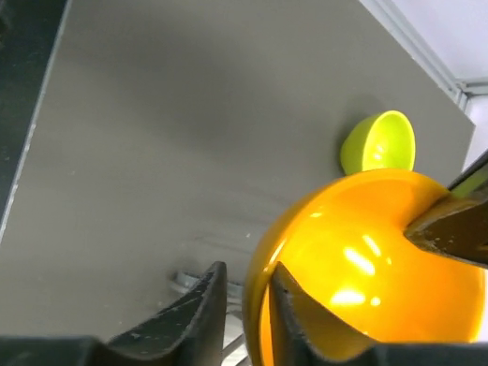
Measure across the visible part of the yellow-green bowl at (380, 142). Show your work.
Physical size ≈ 9.6 cm
Edge pixels: (342, 144), (414, 139)
Size in pixels = √((414 − 342)² + (144 − 139)²) = 72 px
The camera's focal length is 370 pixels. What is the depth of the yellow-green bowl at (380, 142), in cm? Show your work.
Distance = focal length × physical size ÷ size in pixels = 370 × 9.6 ÷ 72 = 49.3 cm
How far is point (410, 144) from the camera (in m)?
0.48
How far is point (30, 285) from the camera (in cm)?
28.5
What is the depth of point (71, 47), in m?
0.27
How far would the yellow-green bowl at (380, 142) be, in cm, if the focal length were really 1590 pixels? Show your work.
Distance = focal length × physical size ÷ size in pixels = 1590 × 9.6 ÷ 72 = 212.0 cm
